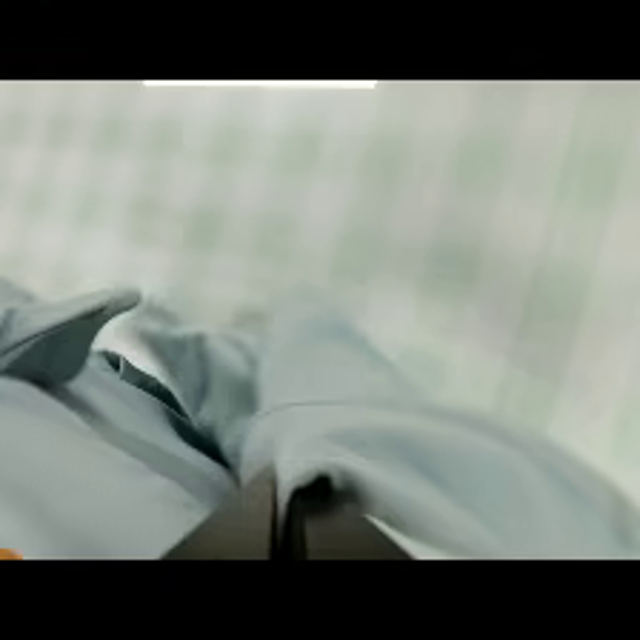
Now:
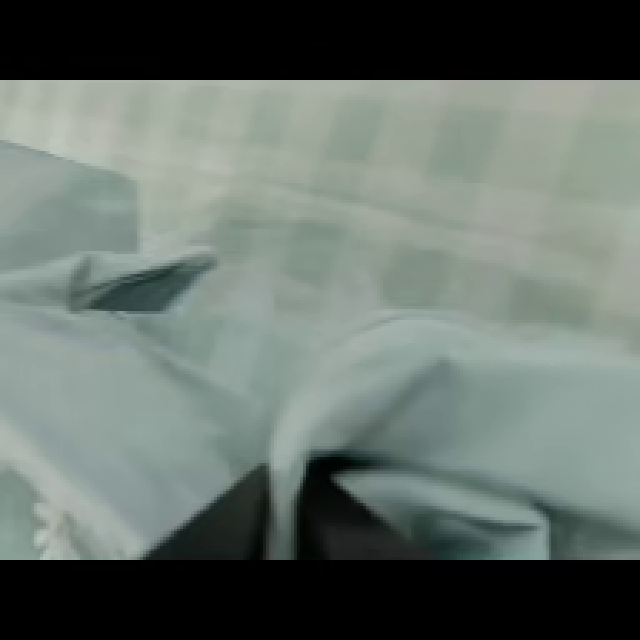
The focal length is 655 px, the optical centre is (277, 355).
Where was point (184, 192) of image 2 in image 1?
[146, 273]
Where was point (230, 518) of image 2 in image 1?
on the gripper
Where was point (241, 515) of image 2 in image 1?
on the gripper
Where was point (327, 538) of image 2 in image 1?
on the gripper
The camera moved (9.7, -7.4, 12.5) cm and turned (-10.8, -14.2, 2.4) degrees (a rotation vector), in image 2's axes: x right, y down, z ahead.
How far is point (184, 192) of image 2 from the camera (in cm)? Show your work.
Same point in image 1: (146, 273)
Lens distortion: small
Corrected for the turn = (146, 273) rotated by (10.8, 14.2, -2.4) degrees = (302, 148)
Shift in x = 302 − 184 = 118 px
Pixels from centre = 302 − 277 = 25 px
Depth = (focal length × move right − pixels from centre × move ahead) / shift = (655 × 9.7 − 25 × 12.5) / 118 = (6353.5 − 312.5) / 118 = 6041 / 118 = 51.2 cm
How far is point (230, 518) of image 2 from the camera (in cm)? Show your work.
Same point in image 1: it moves with the camera, so can't triangulate
Depth by eye ≈ 15.1 cm
